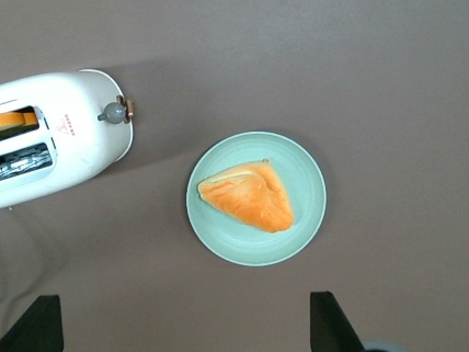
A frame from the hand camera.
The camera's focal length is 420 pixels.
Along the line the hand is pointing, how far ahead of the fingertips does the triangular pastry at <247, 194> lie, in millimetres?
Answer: 422 millimetres
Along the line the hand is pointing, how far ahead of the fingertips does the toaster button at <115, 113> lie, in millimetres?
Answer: 317 millimetres
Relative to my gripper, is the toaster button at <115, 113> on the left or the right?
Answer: left
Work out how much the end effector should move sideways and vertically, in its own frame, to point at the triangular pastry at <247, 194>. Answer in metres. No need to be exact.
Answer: right 0.05 metres, down 0.07 metres
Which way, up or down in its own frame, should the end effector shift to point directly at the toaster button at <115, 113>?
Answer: up
